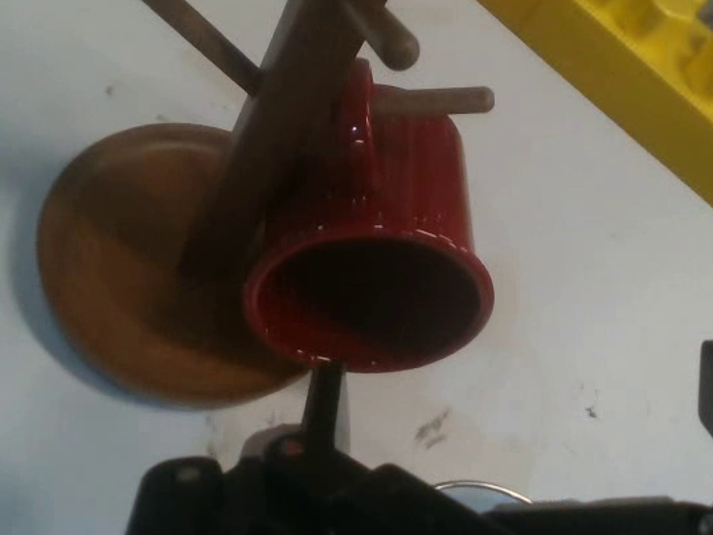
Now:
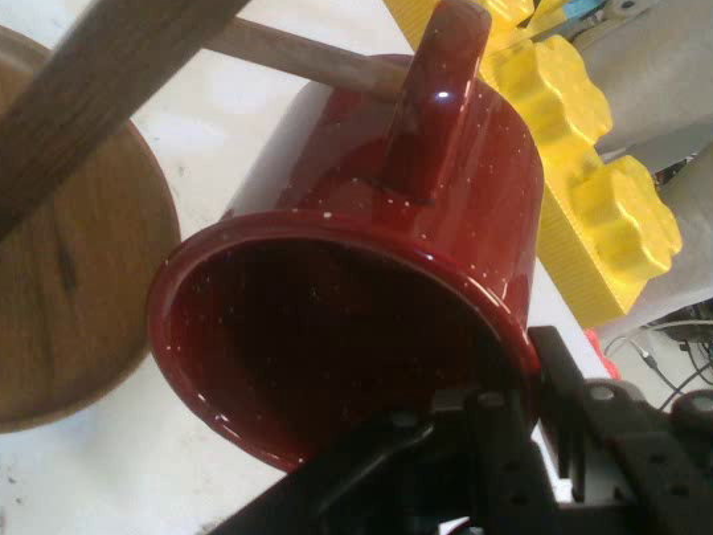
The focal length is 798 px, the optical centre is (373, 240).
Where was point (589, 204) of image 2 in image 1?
[705, 78]
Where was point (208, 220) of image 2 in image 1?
hidden
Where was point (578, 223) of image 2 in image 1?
[698, 98]
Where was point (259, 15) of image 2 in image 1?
hidden
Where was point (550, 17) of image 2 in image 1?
out of view
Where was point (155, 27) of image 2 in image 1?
[285, 122]
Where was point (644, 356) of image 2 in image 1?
out of view
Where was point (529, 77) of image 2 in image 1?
out of view
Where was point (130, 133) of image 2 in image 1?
hidden
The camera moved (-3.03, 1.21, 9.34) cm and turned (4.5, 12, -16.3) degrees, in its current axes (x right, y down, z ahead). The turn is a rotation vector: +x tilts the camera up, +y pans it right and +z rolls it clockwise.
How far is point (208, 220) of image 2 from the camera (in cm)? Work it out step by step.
In image 1: hidden, so can't triangulate
Estimated depth ≈ 33.4 cm
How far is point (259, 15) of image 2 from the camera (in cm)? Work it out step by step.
In image 1: hidden, so can't triangulate
Estimated depth ≈ 41.4 cm
